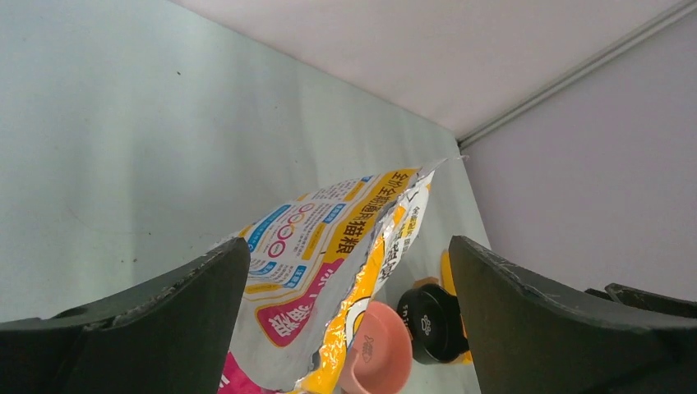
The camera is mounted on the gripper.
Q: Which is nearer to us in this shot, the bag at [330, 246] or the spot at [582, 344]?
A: the spot at [582, 344]
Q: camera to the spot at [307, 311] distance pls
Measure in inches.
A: about 9.2 in
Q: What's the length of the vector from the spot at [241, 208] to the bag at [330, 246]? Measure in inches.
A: about 9.8 in
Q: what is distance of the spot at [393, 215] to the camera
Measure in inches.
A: about 11.4 in
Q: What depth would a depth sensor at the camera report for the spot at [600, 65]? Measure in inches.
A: about 33.5 in
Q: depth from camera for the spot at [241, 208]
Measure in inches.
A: about 19.3 in
